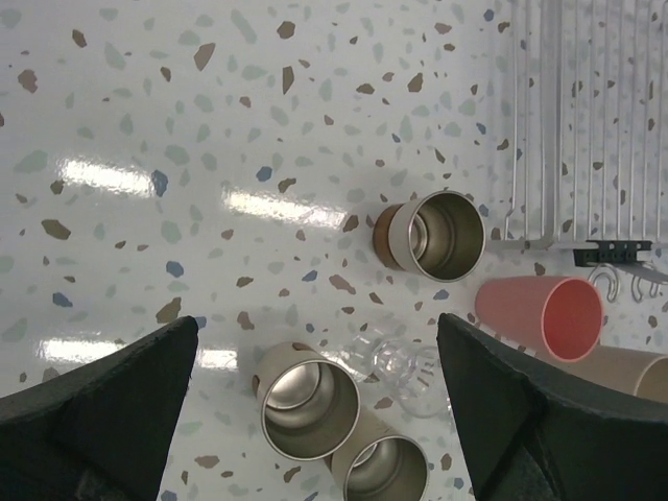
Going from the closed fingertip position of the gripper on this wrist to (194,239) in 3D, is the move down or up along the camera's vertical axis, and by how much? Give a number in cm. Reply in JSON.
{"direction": "up", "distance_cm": 3.7}

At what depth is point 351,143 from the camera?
1.306 ft

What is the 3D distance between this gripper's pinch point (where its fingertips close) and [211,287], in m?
0.234

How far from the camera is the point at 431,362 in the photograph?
437mm

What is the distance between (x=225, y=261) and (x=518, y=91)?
37.9cm

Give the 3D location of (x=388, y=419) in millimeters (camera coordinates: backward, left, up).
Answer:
(-422, -50, -172)

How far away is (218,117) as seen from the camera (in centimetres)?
35.5

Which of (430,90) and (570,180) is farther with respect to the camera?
(570,180)

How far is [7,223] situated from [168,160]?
126 mm

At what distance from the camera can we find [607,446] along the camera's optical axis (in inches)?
2.26

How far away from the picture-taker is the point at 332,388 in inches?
14.13

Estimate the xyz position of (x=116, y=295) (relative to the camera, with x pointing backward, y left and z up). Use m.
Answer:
(-0.331, 0.184, -0.034)

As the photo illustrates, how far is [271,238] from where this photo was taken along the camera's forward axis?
1.228 feet

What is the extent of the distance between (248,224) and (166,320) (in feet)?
0.355

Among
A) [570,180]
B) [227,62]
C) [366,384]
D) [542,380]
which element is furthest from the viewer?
[570,180]

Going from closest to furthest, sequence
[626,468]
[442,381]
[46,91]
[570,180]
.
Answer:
[626,468] < [46,91] < [442,381] < [570,180]

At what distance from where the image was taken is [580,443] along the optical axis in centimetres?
6.4

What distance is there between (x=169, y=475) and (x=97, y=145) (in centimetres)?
28.4

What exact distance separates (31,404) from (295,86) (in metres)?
0.354

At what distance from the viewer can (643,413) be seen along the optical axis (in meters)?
0.061

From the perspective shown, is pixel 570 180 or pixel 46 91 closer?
pixel 46 91

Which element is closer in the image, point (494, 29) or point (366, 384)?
point (366, 384)

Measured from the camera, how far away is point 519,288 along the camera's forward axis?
394mm

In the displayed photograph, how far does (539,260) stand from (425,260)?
0.171 meters

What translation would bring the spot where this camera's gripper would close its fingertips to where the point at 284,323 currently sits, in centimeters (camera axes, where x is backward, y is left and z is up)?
(-23.2, 4.4, -4.0)

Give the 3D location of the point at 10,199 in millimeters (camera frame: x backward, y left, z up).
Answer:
(-305, 250, 41)

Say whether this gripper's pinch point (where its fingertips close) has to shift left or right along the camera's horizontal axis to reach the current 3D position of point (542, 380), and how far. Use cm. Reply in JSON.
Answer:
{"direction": "right", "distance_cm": 5.1}
